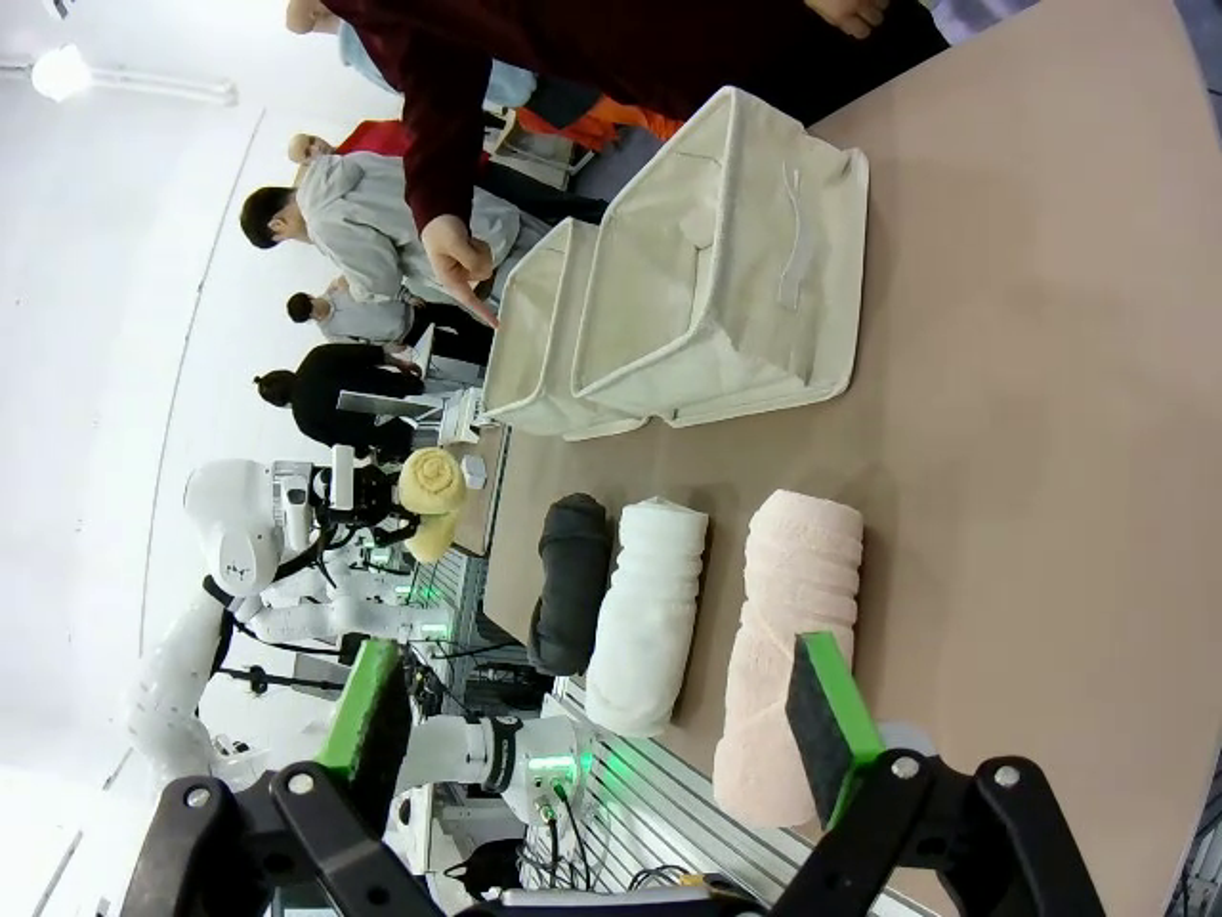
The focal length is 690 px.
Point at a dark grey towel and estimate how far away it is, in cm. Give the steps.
Position in the image: (575, 545)
Edge pixels: (557, 675), (583, 494)
Apparent size = √((583 − 557)² + (675 − 494)²) = 183 px
Physical size ≈ 21.2 cm
Distance = focal length × physical size / apparent size = 690 × 21.2 / 183 = 79.9 cm
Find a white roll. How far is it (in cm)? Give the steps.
Position in the image: (646, 619)
Edge pixels: (622, 735), (671, 505)
Apparent size = √((671 − 622)² + (735 − 505)²) = 235 px
Physical size ≈ 21.1 cm
Distance = focal length × physical size / apparent size = 690 × 21.1 / 235 = 62.0 cm
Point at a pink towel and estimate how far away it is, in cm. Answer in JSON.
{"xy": [804, 543], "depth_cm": 42.9}
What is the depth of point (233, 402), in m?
4.54
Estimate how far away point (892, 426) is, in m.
0.45
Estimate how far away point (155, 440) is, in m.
4.24
